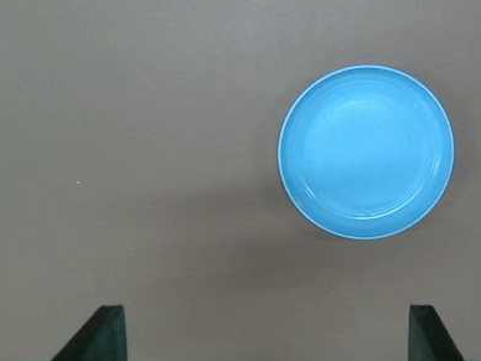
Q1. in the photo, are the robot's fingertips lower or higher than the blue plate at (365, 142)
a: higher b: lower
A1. b

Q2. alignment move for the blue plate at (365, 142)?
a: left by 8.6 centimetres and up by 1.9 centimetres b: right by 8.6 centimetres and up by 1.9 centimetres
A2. b

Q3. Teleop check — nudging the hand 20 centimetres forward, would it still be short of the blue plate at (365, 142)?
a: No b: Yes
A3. b

